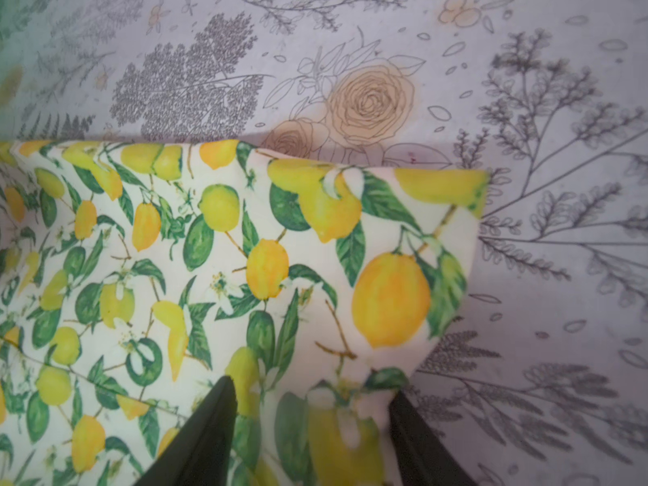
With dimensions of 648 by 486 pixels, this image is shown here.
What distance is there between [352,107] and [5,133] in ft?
1.100

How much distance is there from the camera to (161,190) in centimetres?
13.4

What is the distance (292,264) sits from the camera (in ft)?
0.351

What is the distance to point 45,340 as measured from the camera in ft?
0.489

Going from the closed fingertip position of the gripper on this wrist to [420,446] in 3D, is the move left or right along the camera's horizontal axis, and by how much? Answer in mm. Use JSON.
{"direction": "right", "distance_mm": 29}

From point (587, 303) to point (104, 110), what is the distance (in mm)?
289

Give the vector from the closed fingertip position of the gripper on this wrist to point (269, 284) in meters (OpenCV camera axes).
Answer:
(-0.016, -0.033, 0.015)

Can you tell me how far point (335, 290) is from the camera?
9.7 centimetres

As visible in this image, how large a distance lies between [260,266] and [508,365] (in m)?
0.093

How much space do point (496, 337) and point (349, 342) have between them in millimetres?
50

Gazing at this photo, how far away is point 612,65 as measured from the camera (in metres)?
0.102

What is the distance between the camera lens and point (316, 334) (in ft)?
0.314

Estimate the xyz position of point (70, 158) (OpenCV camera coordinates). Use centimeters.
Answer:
(-14.7, -4.5, 14.6)

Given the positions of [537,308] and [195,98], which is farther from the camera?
[195,98]

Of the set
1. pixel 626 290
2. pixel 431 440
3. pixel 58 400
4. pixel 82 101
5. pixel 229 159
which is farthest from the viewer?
pixel 82 101

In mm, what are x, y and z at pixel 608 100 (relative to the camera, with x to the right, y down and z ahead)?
(97, -46, 101)

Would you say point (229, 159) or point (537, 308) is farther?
point (229, 159)

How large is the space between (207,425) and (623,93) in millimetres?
164

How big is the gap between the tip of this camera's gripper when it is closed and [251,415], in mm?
22

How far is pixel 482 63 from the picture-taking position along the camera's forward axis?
0.116 metres

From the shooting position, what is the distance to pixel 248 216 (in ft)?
0.383

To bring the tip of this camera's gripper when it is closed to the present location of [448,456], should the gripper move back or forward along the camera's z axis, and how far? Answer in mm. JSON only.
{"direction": "back", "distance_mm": 31}

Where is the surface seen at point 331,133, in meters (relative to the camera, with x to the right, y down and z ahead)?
(0.003, -0.049, 0.130)

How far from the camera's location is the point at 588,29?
107mm

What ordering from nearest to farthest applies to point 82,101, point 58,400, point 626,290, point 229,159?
point 626,290, point 229,159, point 58,400, point 82,101

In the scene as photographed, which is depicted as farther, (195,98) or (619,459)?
(195,98)

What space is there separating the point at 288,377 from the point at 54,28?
1.244 ft
